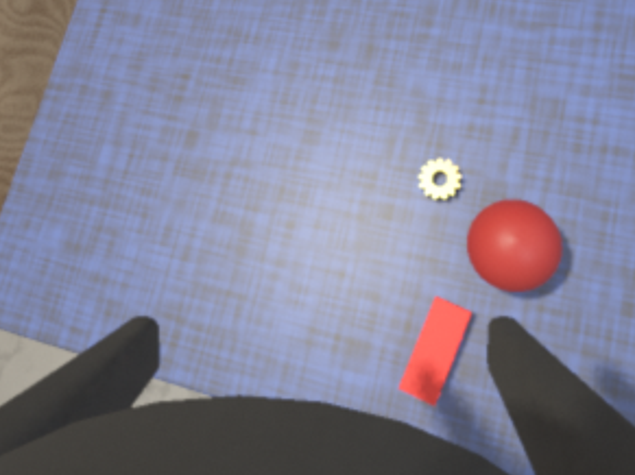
Before approaching the block near (435,351), how far must I move horizontally and vertically to be lined up? Roughly is fine. Spell it out.

Five centimetres to the right, eight centimetres down

Nearer to the end effector: the gear or the ball?

The ball

if the hand moves 40 centimetres straight ahead, does it still fall short of the block near (435,351)
Answer yes or no.

No

How far am I from the surface at (352,306), measured at the fingertips? Roughly is fine. Spell it out.

Twenty centimetres

